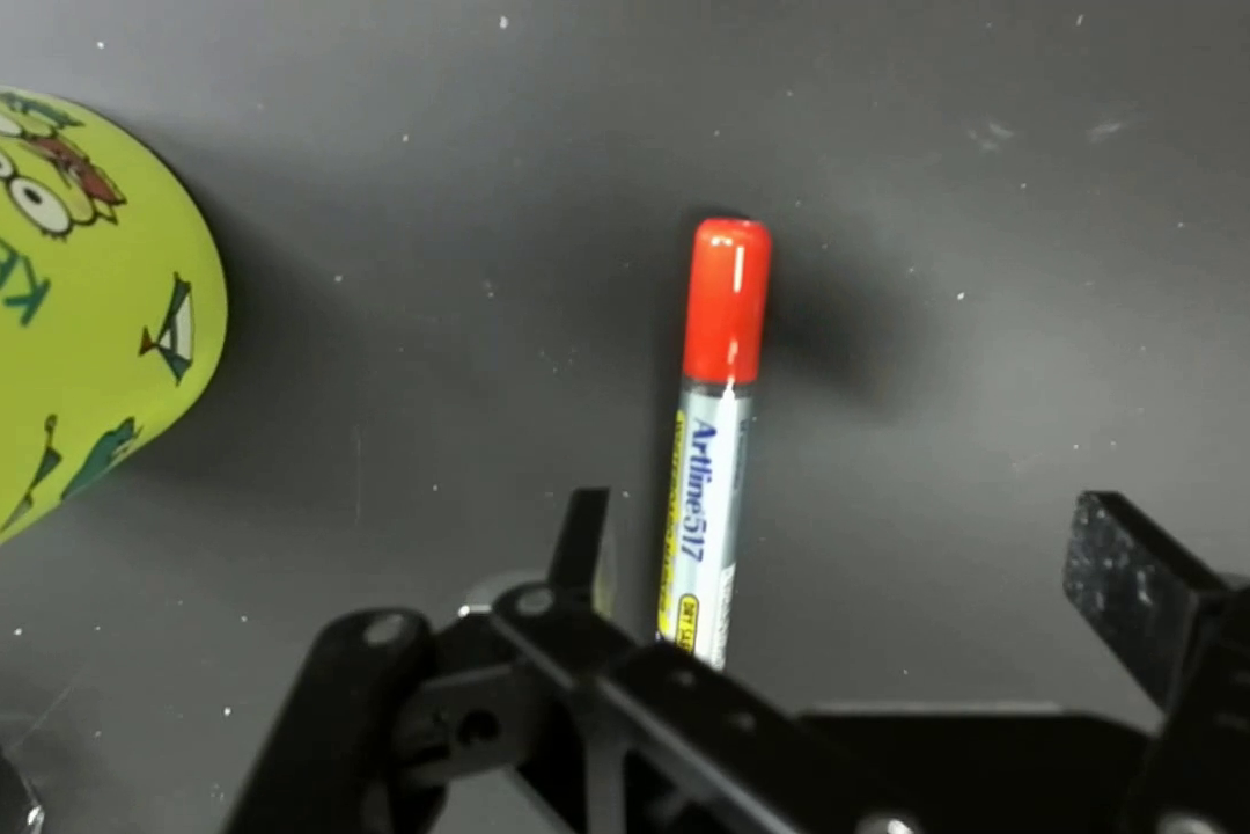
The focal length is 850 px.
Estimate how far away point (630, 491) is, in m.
0.224
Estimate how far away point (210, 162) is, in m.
0.191
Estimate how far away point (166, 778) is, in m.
0.243
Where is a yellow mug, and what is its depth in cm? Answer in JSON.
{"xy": [83, 276], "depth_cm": 14.7}
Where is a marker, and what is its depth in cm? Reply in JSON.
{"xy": [732, 241], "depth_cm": 18.9}
